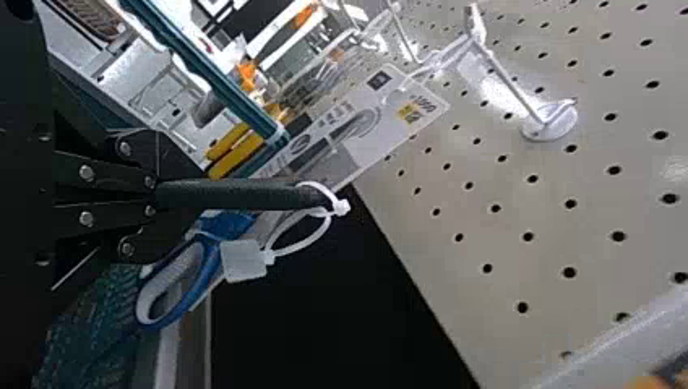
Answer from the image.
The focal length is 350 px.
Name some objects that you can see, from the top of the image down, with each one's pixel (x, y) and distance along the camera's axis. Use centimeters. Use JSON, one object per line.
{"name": "white pegboard hook", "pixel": [550, 122], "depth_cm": 23.1}
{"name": "yellow handled tool", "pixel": [252, 143], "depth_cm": 33.8}
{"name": "beige pegboard", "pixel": [524, 253], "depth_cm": 19.5}

